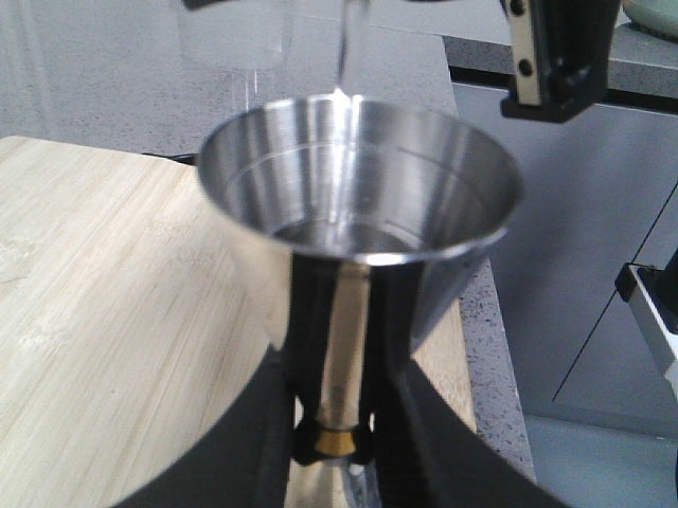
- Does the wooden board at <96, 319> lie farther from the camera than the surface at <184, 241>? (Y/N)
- N.
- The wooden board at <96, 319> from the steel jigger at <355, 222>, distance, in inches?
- 5.7 inches.
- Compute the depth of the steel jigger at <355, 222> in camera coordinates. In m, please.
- 0.126 meters.
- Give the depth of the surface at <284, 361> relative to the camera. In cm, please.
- 9.0 centimeters.
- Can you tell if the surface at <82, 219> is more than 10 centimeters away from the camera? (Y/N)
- Y.
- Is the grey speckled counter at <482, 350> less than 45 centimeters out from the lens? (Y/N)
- Y.
